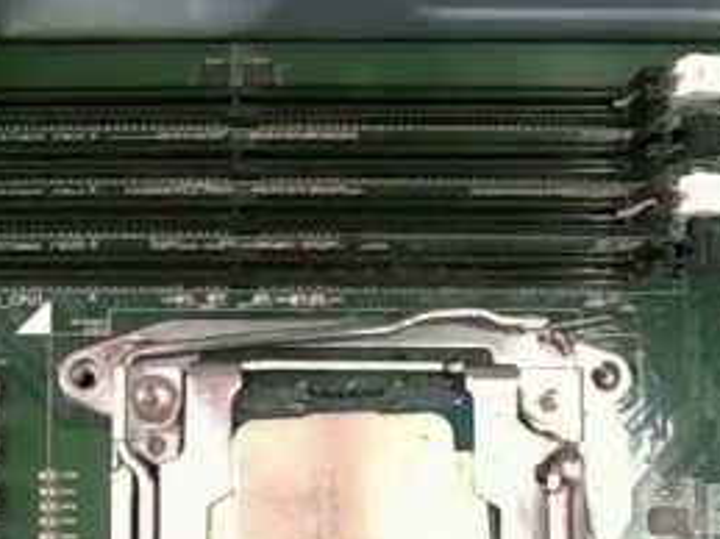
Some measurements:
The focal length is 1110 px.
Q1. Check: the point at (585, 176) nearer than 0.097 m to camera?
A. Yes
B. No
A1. B

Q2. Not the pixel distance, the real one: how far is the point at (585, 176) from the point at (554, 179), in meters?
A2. 0.005 m

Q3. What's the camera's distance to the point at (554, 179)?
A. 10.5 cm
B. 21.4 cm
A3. B

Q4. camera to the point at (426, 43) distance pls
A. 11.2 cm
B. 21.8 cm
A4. B

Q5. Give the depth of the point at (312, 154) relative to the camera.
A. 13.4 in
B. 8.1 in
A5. B

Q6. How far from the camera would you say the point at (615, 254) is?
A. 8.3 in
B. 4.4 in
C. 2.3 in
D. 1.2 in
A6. A

